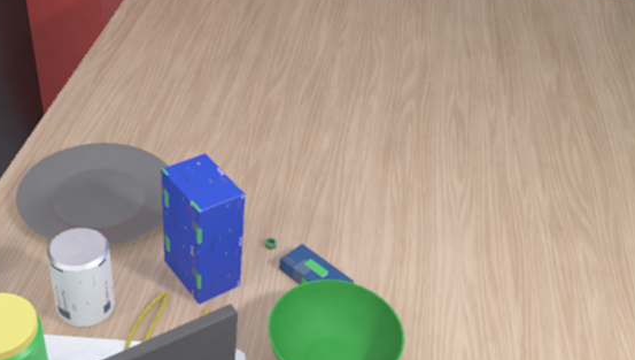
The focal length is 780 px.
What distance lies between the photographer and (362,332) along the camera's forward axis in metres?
1.000

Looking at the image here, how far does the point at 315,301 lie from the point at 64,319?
0.320 meters

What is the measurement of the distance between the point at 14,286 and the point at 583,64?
1185 millimetres

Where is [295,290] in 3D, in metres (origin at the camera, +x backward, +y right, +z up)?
(-0.984, -0.028, -0.140)

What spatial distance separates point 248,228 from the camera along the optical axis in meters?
1.149

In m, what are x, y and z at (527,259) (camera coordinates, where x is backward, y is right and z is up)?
(-1.161, 0.308, -0.117)

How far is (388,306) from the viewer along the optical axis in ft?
3.205

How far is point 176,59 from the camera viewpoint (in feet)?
4.892

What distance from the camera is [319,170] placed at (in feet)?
4.172

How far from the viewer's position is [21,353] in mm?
777

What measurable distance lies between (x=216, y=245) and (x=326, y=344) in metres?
0.189

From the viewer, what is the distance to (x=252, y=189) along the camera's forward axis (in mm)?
1219

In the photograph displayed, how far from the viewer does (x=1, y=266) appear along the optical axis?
1039mm
